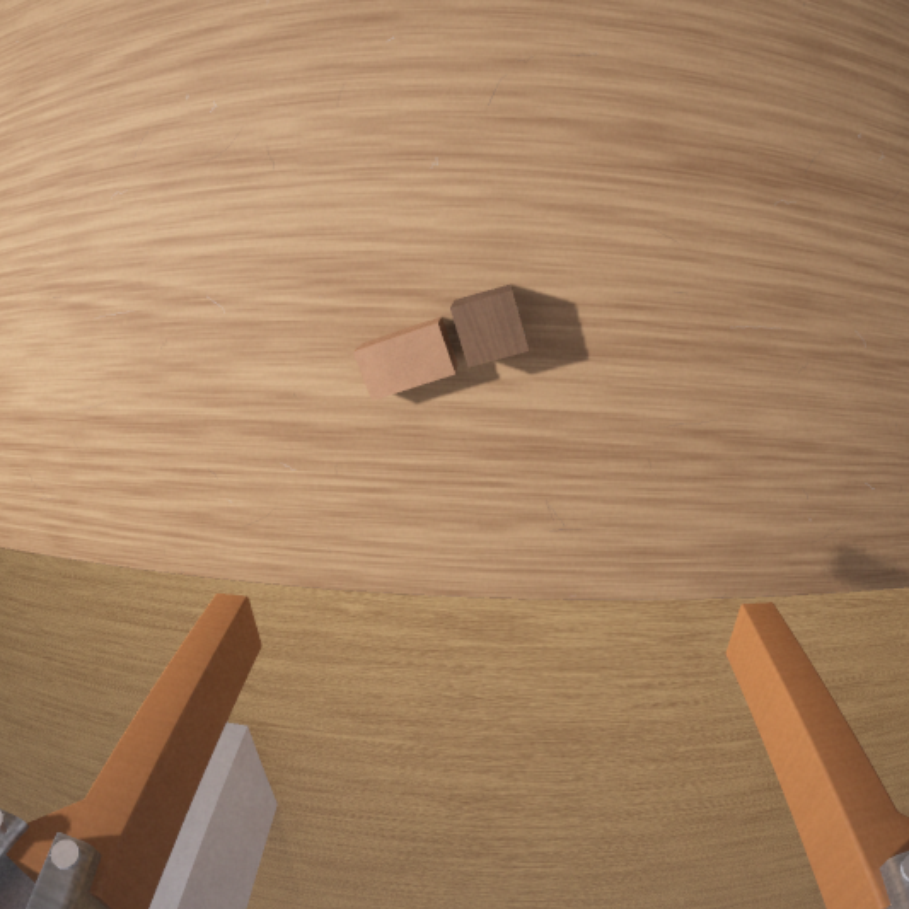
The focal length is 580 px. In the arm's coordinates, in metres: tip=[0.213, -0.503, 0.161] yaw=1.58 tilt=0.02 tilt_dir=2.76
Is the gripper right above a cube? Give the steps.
Cube: pixel (488, 326)
Going straight down, the gripper lands at: (495, 381)
Gap right in the image ≈ -0.003 m
Gap up in the image ≈ 0.032 m
Image right, in the arm's axes = (cos(yaw), sin(yaw)) = (cos(1.58), sin(1.58)) = (-0.009, 1.000)
Image up, in the arm's axes = (-sin(yaw), cos(yaw)) = (-1.000, -0.009)
Move = gap right · image right + gap up · image up = -0.003 · (-0.009, 1.000) + 0.032 · (-1.000, -0.009) = (-0.032, -0.003) m
Target = tip + move = (0.213, -0.503) + (-0.032, -0.003) = (0.181, -0.506) m
Distance to move = √((-0.032)² + (-0.003)²) = 0.032 m
Lined up (within 0.02 m)? 0.032 ≥ 0.02, so no
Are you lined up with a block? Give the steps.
Block: pixel (406, 358)
Going straight down, the gripper lands at: (495, 381)
Gap right in the image ≈ -0.040 m
Gap up in the image ≈ 0.015 m
Image right, in the arm's axes = (cos(yaw), sin(yaw)) = (cos(1.58), sin(1.58)) = (-0.009, 1.000)
Image up, in the arm's axes = (-sin(yaw), cos(yaw)) = (-1.000, -0.009)
Move = gap right · image right + gap up · image up = -0.040 · (-0.009, 1.000) + 0.015 · (-1.000, -0.009) = (-0.015, -0.040) m
Target = tip + move = (0.213, -0.503) + (-0.015, -0.040) = (0.198, -0.543) m
Distance to move = √((-0.015)² + (-0.040)²) = 0.043 m
Lined up (within 0.02 m)? 0.043 ≥ 0.02, so no
